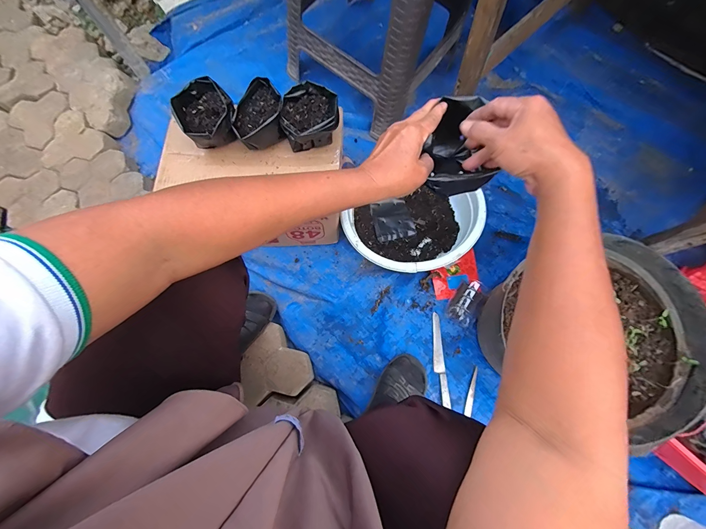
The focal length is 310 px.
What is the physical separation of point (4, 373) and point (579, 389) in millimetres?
320

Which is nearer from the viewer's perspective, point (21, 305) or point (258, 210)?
point (21, 305)

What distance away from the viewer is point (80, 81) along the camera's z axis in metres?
0.895

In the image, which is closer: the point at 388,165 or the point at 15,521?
the point at 15,521

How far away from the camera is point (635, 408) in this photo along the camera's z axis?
50.7 cm

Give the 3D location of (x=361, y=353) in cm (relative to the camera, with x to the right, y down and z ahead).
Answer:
(1.9, 20.3, 69.7)

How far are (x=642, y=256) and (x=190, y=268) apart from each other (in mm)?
689

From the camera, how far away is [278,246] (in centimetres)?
75.8

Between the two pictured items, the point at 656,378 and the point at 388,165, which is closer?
the point at 388,165

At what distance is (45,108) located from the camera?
85.2 cm

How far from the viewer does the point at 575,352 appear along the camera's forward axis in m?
0.201

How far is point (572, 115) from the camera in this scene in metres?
0.841

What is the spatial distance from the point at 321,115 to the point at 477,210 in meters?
0.377

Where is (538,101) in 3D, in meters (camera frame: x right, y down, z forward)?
(0.169, -0.149, 0.278)

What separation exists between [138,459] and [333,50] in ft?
2.648

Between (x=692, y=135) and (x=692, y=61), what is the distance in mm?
300

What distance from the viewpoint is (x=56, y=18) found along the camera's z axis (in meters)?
1.006

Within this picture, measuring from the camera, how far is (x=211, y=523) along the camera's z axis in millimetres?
175

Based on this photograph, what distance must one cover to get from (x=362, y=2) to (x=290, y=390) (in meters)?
1.094

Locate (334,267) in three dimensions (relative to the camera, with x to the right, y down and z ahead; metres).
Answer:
(-0.045, 0.008, 0.761)

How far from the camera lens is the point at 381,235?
73.4cm

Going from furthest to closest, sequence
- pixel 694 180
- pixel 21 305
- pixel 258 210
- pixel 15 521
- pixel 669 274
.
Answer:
1. pixel 694 180
2. pixel 669 274
3. pixel 258 210
4. pixel 21 305
5. pixel 15 521

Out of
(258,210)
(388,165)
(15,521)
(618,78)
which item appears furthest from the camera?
(618,78)
